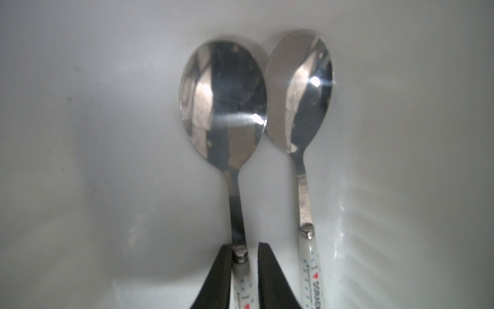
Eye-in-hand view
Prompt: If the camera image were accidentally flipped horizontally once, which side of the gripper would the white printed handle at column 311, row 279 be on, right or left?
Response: left

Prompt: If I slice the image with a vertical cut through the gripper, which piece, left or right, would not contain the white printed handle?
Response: left

